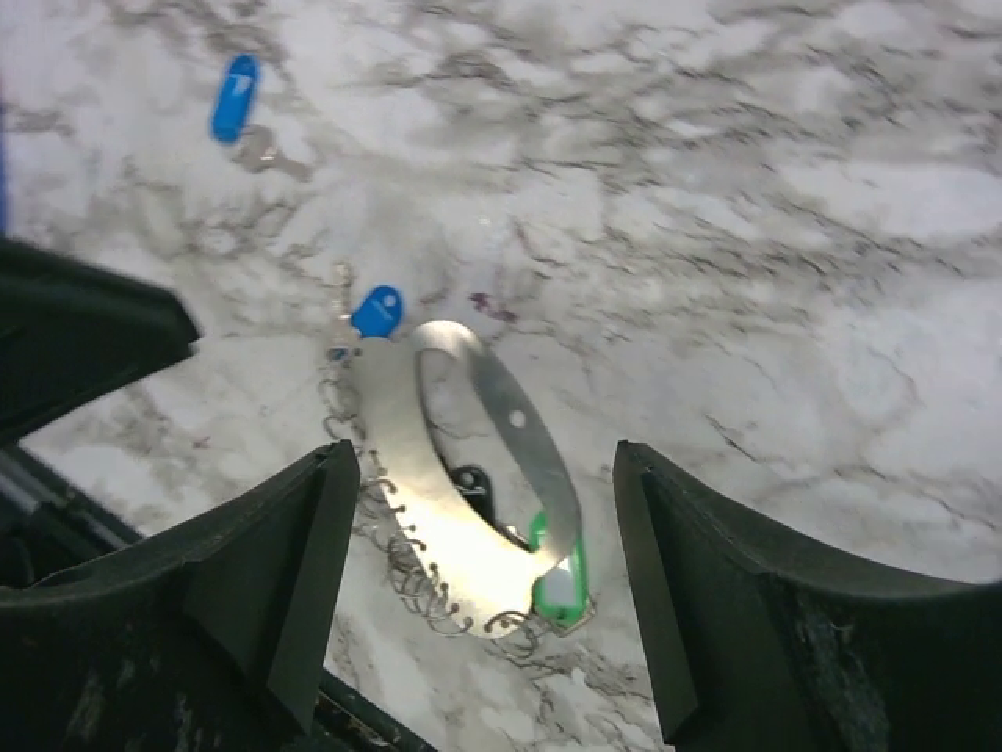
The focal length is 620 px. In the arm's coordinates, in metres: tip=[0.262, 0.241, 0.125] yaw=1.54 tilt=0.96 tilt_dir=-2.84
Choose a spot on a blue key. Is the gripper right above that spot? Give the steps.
Blue key: at (235, 101)
Spot straight below the gripper: (610, 429)
Error right in the image ~ -0.203 m
Error up in the image ~ 0.178 m
Image right, in the arm's axes = (cos(yaw), sin(yaw)) = (cos(1.54), sin(1.54)) = (0.031, 1.000)
Image up, in the arm's axes = (-sin(yaw), cos(yaw)) = (-1.000, 0.031)
Move = error right * image right + error up * image up = -0.203 * (0.031, 1.000) + 0.178 * (-1.000, 0.031) = (-0.184, -0.197) m
New position = tip + move = (0.262, 0.241) + (-0.184, -0.197) = (0.078, 0.044) m
Length of the move = sqrt((-0.184)**2 + (-0.197)**2) = 0.270 m
Lined up (within 0.02 m)? 0.270 >= 0.02, so no
